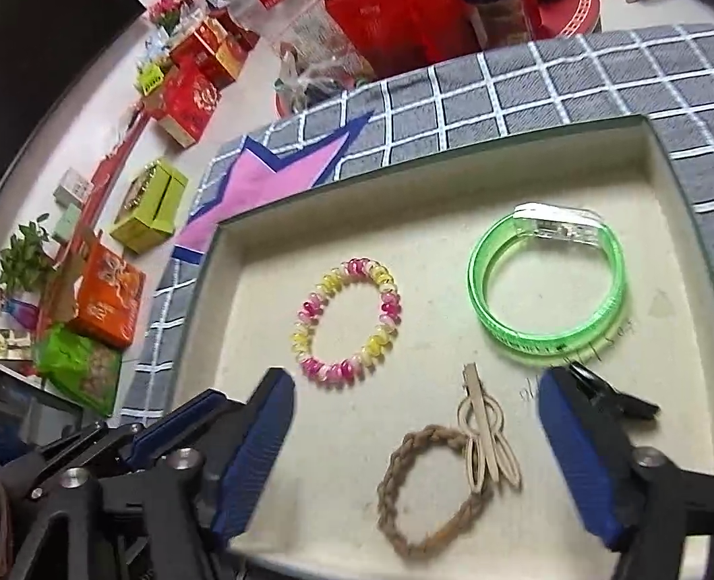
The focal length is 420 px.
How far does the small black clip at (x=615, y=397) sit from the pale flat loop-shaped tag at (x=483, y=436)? 2.3in
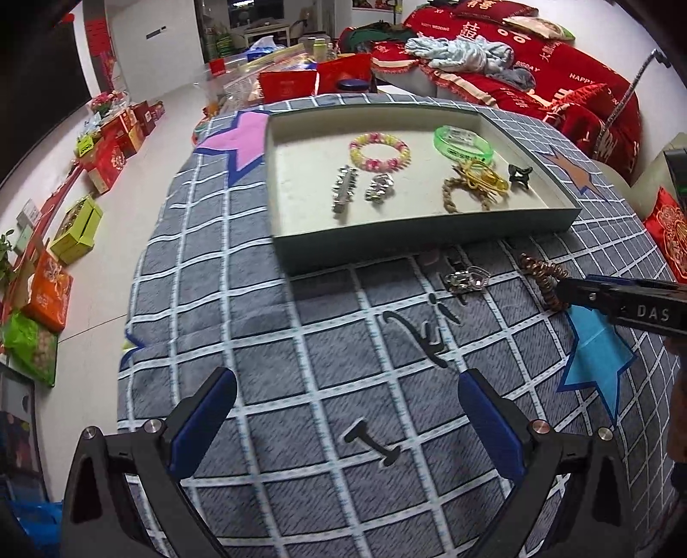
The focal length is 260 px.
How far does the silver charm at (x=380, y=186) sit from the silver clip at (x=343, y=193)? 1.3in
